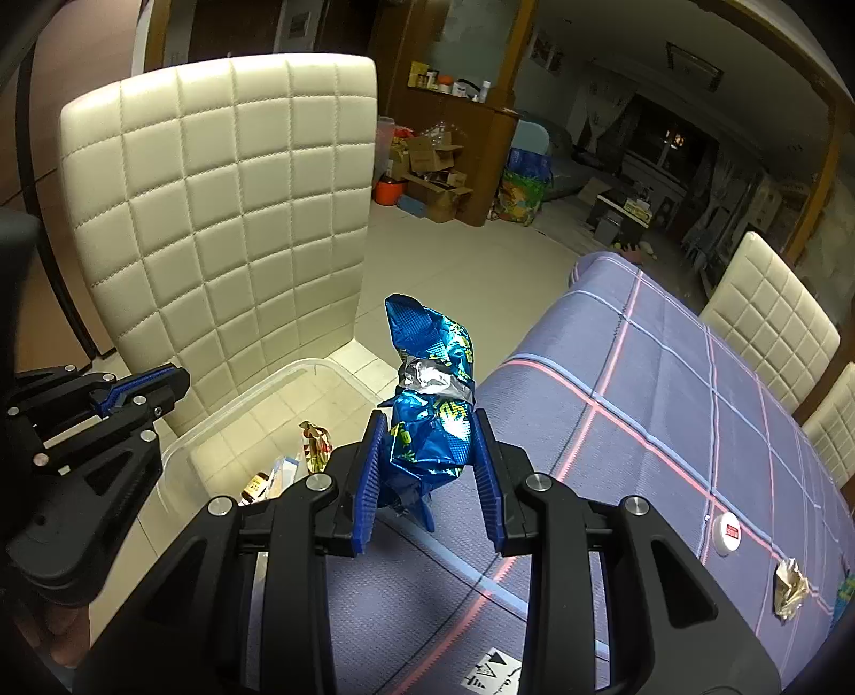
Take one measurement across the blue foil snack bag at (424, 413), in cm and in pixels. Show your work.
Real size ≈ 2.8 cm
Edge pixels: (392, 412), (471, 415)
Size in pixels = √((471 − 392)² + (415 − 412)²) = 79 px
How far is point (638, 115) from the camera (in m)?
3.632
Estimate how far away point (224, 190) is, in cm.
27.5
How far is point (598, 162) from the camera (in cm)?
439.2
